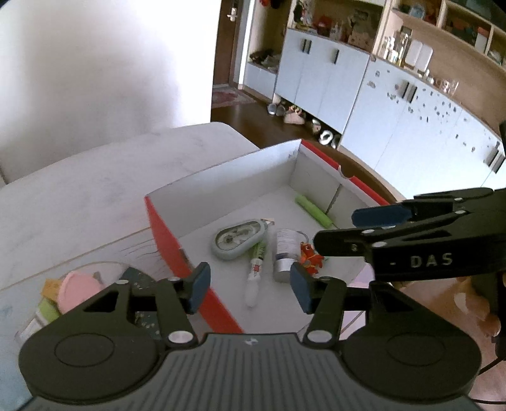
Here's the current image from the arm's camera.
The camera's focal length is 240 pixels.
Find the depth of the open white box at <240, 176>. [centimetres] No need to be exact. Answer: 36
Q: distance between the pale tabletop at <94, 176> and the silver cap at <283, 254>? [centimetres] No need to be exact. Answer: 39
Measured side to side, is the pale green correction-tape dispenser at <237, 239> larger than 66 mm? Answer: No
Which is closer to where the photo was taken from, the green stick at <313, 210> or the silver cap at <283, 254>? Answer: silver cap
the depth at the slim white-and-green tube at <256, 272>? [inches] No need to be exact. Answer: 12
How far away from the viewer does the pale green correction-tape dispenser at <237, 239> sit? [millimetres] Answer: 334
